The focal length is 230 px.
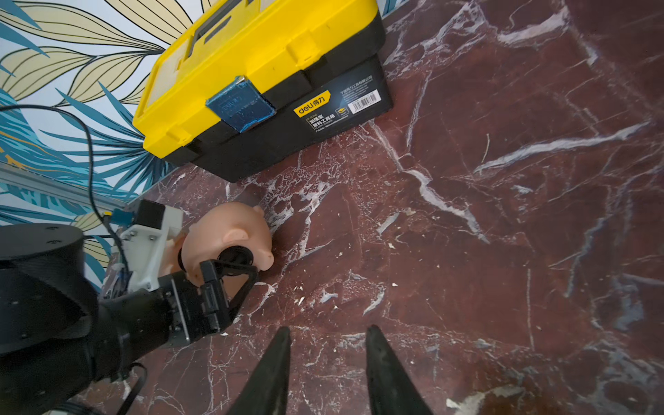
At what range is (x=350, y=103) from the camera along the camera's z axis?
315 mm

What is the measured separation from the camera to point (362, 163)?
0.33m

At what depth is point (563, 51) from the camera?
25.2 centimetres

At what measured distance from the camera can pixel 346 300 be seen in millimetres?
277

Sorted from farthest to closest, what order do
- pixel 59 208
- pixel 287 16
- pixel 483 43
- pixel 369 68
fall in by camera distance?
pixel 59 208 > pixel 483 43 > pixel 369 68 > pixel 287 16

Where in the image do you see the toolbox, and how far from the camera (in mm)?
[265, 82], 263 mm

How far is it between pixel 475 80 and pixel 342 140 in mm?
184

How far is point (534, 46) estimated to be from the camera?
0.27 meters

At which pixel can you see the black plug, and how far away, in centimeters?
(235, 256), 28.8 centimeters

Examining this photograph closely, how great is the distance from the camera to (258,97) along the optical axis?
0.28 meters

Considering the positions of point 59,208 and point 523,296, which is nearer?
point 523,296

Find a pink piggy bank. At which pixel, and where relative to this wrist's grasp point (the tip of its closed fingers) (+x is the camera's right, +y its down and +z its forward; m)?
[233, 226], offset (-0.118, -0.025, 0.201)

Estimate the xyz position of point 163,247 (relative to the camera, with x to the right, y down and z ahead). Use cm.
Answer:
(-18.0, 4.5, 25.7)

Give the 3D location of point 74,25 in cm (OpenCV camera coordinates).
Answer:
(-41.8, -27.7, 38.6)

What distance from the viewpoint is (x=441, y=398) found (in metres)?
0.21

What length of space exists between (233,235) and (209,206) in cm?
24.0

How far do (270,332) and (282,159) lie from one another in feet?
0.84

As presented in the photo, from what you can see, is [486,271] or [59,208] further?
[59,208]

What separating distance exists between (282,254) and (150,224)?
0.541 feet

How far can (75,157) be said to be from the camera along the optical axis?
58.8 centimetres
